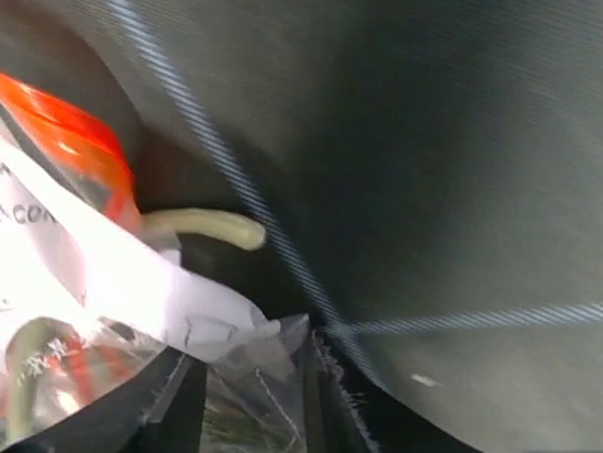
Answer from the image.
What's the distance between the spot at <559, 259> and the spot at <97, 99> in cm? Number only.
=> 9.4
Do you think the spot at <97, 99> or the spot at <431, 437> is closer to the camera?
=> spot at <431, 437>
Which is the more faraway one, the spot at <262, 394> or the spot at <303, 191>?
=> spot at <262, 394>
